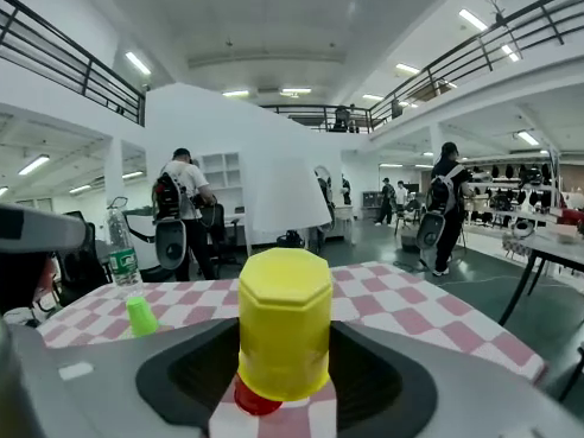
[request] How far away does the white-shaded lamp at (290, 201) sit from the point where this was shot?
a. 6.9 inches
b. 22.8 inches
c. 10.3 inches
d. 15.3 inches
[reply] d
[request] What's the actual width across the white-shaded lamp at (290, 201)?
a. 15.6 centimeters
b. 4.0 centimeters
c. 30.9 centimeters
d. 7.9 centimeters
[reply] a
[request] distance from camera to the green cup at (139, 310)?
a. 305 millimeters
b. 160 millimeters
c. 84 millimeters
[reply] a
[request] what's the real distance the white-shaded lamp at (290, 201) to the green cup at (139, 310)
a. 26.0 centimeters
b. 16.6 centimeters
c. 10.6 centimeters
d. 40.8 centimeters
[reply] d
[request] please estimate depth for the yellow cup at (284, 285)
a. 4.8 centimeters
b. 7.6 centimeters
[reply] b
